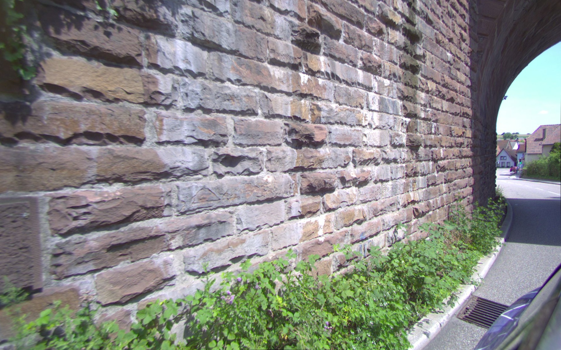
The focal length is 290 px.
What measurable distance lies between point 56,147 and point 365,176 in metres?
2.72

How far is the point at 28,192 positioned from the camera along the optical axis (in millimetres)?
1259

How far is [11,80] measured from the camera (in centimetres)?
118

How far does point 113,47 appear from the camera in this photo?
145cm

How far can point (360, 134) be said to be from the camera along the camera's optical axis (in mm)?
3140

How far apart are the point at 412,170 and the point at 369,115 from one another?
53.2 inches

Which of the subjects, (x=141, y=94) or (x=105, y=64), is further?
(x=141, y=94)

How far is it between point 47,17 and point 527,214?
12811mm

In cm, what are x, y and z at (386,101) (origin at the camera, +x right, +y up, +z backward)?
(134, 83, -354)

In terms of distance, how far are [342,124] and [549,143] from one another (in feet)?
220

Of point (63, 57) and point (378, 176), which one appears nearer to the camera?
point (63, 57)

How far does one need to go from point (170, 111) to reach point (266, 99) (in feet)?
2.50

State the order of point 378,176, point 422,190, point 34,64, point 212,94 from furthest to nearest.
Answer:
point 422,190
point 378,176
point 212,94
point 34,64

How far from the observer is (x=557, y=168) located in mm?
34827

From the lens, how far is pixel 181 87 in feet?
5.42

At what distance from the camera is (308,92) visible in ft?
8.28

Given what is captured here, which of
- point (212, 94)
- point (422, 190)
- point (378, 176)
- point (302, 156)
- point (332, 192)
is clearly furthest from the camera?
point (422, 190)

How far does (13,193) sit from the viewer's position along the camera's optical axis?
1250 mm

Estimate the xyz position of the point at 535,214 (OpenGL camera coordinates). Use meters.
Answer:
(8.79, -1.40, -9.87)

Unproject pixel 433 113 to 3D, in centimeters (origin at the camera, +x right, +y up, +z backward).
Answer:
(247, 89, -458)

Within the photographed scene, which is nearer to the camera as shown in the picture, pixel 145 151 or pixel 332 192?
pixel 145 151

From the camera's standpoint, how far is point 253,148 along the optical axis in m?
2.11

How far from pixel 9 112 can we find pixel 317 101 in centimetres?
208
